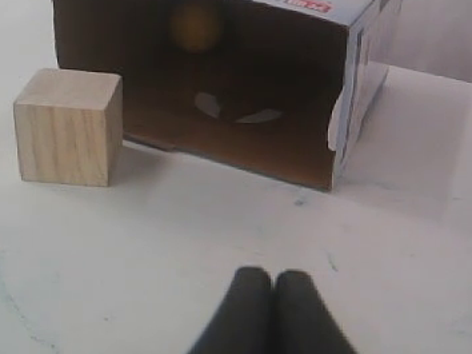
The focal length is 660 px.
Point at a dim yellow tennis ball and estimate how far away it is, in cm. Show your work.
Pixel: (190, 22)
Edges: (170, 25), (223, 25)
Size in pixels = 223 - 170 = 53 px
Actual size: about 5.3 cm
Depth = focal length * actual size / size in pixels = 660 * 5.3 / 53 = 66.0 cm
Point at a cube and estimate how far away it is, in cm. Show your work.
Pixel: (68, 122)
Edges: (68, 71), (68, 183)
Size in pixels = 183 - 71 = 112 px
Actual size: about 8.1 cm
Depth = focal length * actual size / size in pixels = 660 * 8.1 / 112 = 47.7 cm
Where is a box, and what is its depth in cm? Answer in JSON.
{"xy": [272, 102], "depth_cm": 60.1}
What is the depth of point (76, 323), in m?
0.354
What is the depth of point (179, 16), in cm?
64.3
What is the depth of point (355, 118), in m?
0.516
